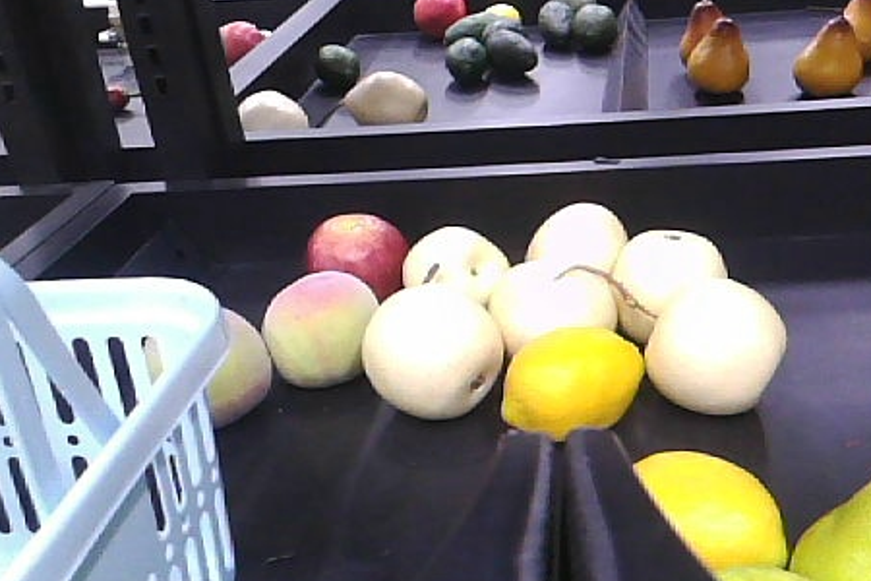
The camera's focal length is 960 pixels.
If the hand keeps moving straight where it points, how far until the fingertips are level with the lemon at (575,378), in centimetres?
38.2 cm
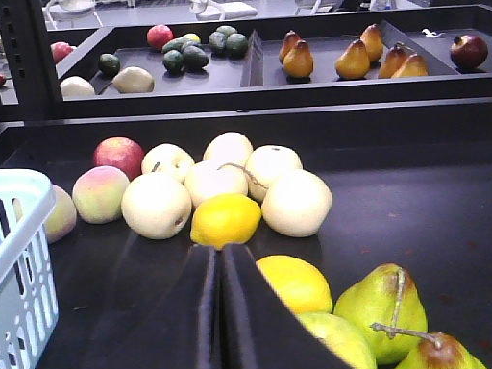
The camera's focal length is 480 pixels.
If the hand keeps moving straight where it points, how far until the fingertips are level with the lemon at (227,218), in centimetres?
38.2 cm
